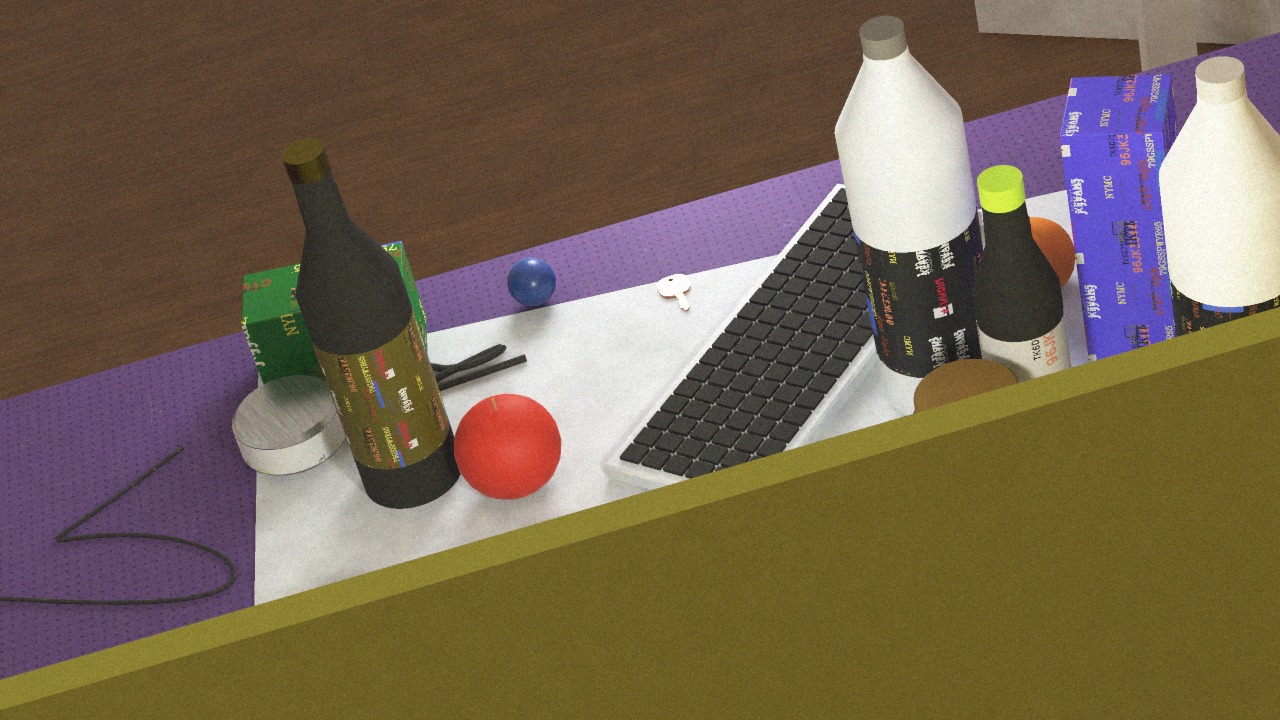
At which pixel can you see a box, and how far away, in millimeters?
(1119, 207), 1883 millimeters

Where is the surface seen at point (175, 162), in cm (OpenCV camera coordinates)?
(-66.9, -28.5, 394.4)

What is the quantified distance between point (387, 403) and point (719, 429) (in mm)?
244

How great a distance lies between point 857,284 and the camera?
6.888 feet

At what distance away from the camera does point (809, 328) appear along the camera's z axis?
6.791 feet

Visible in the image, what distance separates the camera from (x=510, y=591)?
49.59 inches

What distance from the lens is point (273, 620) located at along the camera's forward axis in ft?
4.10

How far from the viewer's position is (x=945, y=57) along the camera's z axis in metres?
3.75

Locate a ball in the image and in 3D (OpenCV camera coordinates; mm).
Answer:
(531, 281), at (-86, -62, 2163)

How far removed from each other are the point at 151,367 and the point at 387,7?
2001 millimetres

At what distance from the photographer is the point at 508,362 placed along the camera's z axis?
6.993ft

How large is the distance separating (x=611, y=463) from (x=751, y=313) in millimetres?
182

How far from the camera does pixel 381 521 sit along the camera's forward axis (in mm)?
2025

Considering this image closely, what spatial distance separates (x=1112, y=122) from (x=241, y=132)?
2.31 meters

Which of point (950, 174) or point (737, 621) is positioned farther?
point (950, 174)

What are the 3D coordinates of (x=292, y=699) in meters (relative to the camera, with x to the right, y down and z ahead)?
(-0.162, 0.158, 1.273)

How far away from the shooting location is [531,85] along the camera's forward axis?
3910 millimetres

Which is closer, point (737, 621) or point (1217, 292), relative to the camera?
point (737, 621)

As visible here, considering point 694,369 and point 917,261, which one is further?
point 694,369
